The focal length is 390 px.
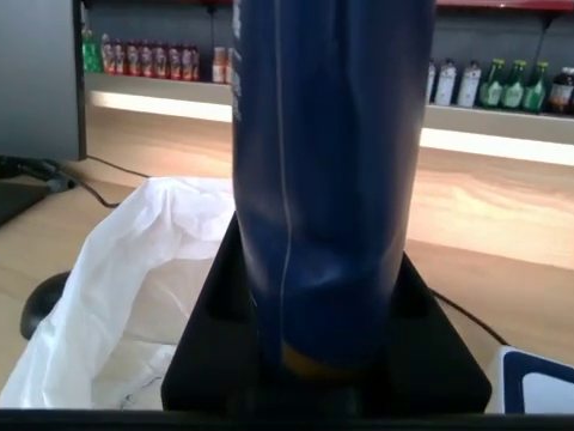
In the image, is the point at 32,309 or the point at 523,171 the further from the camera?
the point at 523,171

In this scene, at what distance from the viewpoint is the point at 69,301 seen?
0.26 meters

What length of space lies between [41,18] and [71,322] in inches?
13.77

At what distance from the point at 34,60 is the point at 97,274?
28.8 cm

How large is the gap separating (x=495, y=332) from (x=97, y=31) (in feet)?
6.85

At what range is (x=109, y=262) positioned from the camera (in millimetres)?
308

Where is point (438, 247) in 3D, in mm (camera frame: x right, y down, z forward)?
(197, 42, 522)

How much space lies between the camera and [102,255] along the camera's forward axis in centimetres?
29.8

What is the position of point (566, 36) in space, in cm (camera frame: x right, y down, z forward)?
(101.5, -65.2, 145.6)

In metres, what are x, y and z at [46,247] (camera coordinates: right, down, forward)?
(-0.293, 0.039, 0.463)

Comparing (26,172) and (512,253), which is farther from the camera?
(26,172)

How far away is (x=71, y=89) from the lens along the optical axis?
42.3 centimetres

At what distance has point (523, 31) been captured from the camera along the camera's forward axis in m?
1.38

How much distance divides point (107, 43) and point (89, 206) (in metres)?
1.36

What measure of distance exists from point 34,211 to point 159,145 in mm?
197

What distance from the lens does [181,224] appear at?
1.211ft

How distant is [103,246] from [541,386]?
318 mm

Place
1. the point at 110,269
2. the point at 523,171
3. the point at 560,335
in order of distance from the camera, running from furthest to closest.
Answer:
the point at 523,171 → the point at 560,335 → the point at 110,269

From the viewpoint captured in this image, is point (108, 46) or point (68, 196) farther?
point (108, 46)

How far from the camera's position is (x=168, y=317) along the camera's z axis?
35.7 cm

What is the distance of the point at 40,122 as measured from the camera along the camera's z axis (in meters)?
0.43

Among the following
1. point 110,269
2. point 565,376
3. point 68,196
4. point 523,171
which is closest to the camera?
point 565,376

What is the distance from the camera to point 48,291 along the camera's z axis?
34.5 cm
